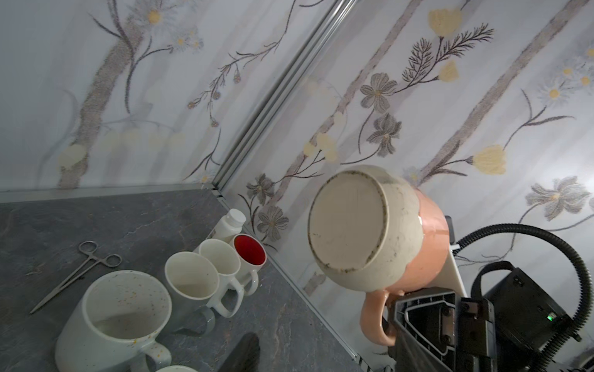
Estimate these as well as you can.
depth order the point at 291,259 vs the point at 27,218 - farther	the point at 291,259
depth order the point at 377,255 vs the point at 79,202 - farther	the point at 79,202
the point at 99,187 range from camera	22.5 in
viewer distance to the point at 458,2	23.7 in
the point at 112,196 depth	22.0 in
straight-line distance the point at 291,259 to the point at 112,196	18.4 in
